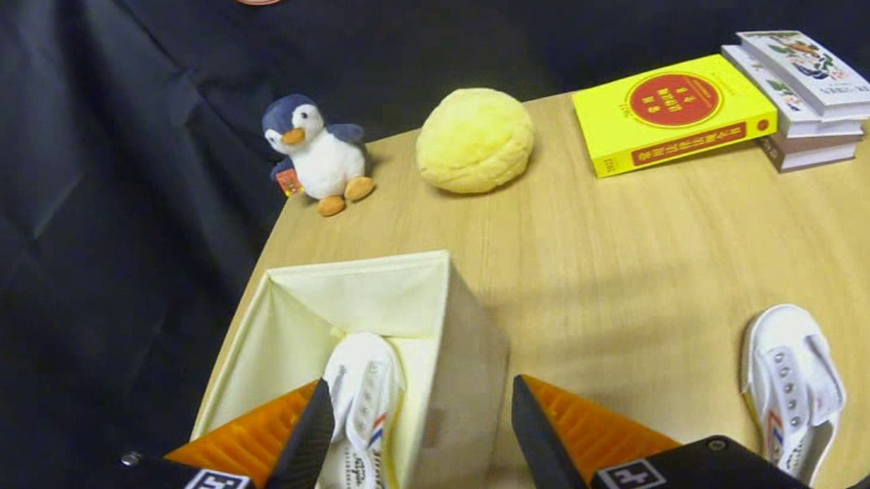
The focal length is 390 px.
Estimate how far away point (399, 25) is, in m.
0.622
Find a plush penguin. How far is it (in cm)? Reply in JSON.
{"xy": [319, 153], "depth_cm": 56.9}
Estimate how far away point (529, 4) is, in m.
0.529
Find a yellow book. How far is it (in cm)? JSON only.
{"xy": [671, 112], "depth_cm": 38.4}
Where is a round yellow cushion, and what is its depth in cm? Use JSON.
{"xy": [474, 137], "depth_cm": 44.5}
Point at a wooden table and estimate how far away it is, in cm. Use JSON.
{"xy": [655, 257], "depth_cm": 33.9}
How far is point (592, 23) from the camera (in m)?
0.522
